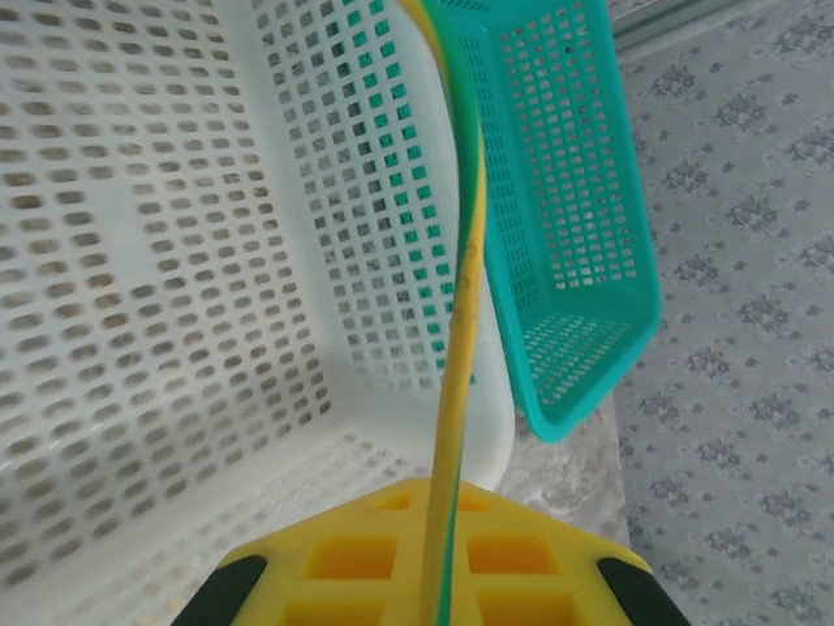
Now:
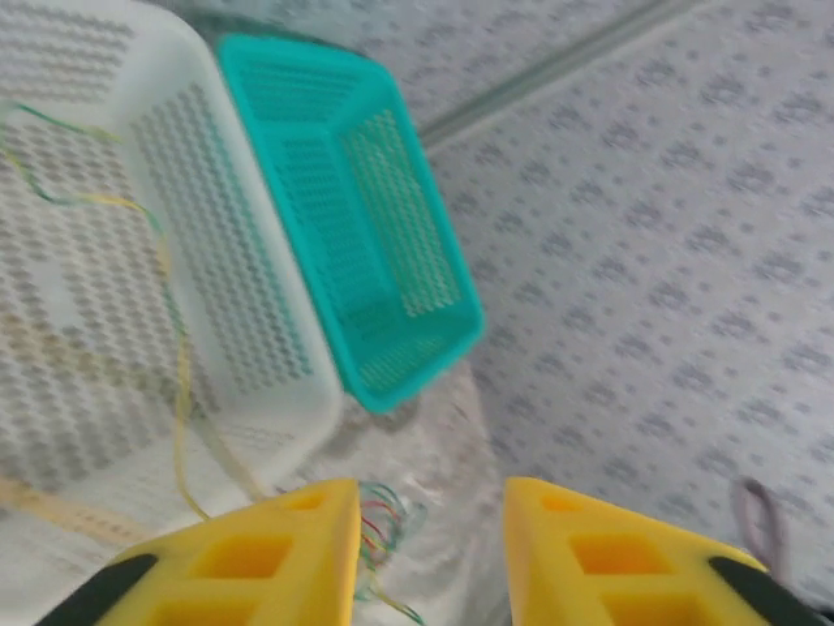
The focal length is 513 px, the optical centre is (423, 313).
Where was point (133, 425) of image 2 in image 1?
[220, 431]
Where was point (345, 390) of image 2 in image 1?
[516, 406]
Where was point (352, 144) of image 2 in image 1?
[516, 49]
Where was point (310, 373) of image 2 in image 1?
[473, 380]
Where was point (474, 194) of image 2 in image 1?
[643, 135]
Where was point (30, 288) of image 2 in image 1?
[86, 221]
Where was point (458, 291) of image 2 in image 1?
[632, 265]
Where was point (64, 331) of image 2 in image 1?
[132, 291]
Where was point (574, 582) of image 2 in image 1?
on the gripper
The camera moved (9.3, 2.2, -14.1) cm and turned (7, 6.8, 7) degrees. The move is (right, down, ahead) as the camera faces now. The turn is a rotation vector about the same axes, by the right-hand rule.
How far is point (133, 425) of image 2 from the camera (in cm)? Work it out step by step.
Same point in image 1: (220, 431)
Lens distortion: small
With the camera's turn undone = (220, 431) rotated by (-7, -6.8, -7) degrees = (158, 539)
Parallax in y = 539 - 425 = 114 px
Pixels from centre = 539 - 313 = 226 px
Depth = (focal length · move down - pixels from centre · move ahead) / parallax = (513 · 2.2 - 226 · (-14.1)) / 114 = (1128.6 - (-3186.6)) / 114 = 4315.2 / 114 = 37.9 cm
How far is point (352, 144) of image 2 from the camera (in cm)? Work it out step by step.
Same point in image 1: (516, 49)
Lens distortion: small
With the camera's turn undone = (516, 49) rotated by (-7, -6.8, -7) degrees = (424, 121)
Parallax in x = 424 - 352 = 72 px
Pixels from centre = 424 - 423 = 1 px
Depth = (focal length · move right - pixels from centre · move ahead) / parallax = (513 · 9.3 - 1 · (-14.1)) / 72 = (4770.9 - (-14.1)) / 72 = 4785 / 72 = 66.5 cm
